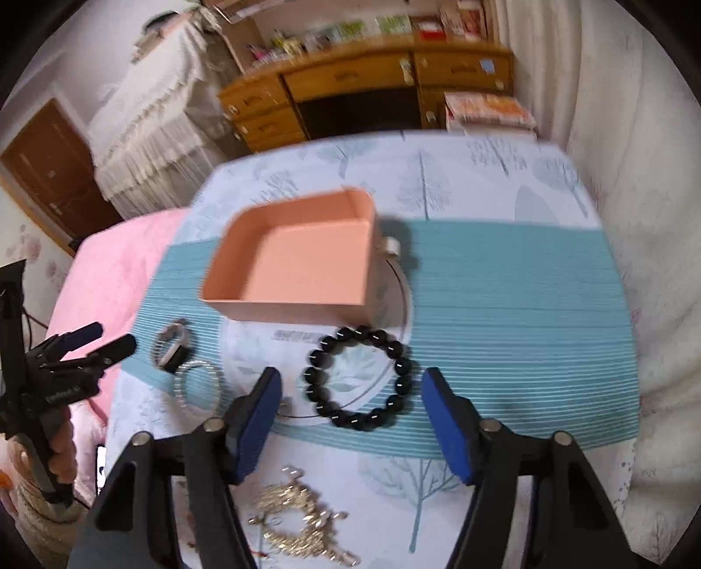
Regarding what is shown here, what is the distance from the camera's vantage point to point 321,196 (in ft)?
0.88

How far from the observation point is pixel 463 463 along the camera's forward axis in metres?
0.07

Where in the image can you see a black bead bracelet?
[359, 377]

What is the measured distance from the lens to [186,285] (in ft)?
1.08

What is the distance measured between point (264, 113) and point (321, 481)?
49.67 inches

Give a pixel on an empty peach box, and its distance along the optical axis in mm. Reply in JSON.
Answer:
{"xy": [302, 263], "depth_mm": 285}

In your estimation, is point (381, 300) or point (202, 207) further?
point (202, 207)

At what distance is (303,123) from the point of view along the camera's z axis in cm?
96.3

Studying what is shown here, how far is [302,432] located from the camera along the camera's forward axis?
8.09 inches

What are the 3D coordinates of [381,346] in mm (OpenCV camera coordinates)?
(25, 38, 221)

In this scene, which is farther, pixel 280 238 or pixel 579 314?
pixel 280 238

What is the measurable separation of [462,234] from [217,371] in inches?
11.53

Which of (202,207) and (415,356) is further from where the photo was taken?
(202,207)

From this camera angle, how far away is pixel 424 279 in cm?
24.2

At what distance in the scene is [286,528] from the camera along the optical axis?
0.17 meters

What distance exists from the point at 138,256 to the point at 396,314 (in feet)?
2.86

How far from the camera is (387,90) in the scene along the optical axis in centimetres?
80.9

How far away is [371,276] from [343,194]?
10.2 cm

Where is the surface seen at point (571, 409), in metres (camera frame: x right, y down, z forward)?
(0.181, 0.089, 0.152)

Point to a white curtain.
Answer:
(635, 175)

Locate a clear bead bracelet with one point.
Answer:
(197, 385)

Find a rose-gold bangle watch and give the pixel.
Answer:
(171, 346)
